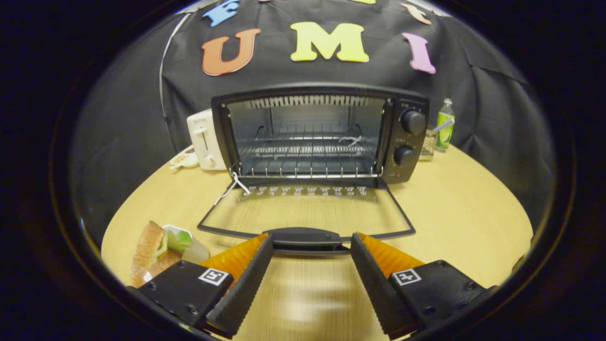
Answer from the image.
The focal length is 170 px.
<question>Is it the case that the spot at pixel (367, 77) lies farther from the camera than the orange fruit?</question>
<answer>no orange fruit in this image</answer>
<question>Which object, the white pop-up toaster or the spot at pixel (278, 298), has more distance to the camera?</question>
<answer>the white pop-up toaster</answer>
<question>Depth of the spot at pixel (321, 248) from the viewer?</question>
<answer>0.144 meters</answer>
